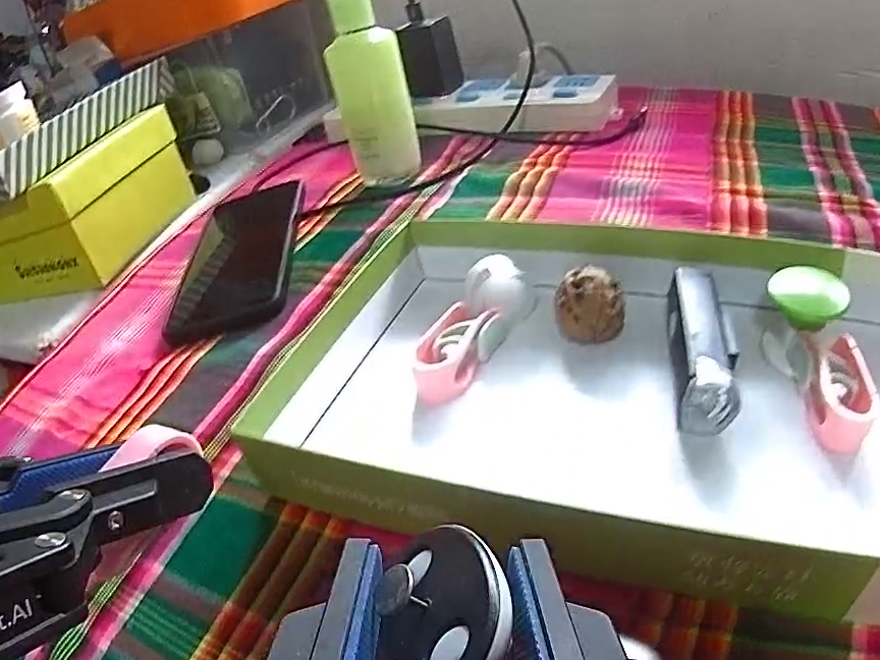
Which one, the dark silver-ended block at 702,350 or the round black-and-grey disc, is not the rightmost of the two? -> The round black-and-grey disc
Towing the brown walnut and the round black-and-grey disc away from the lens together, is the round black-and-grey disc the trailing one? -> Yes
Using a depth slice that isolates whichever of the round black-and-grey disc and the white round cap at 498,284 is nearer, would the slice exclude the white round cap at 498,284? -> Yes
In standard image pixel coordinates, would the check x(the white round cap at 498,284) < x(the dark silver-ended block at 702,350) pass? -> Yes
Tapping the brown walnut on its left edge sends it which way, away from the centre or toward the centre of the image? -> Away from the centre
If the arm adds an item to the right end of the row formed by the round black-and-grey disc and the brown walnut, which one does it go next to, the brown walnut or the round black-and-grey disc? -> The brown walnut
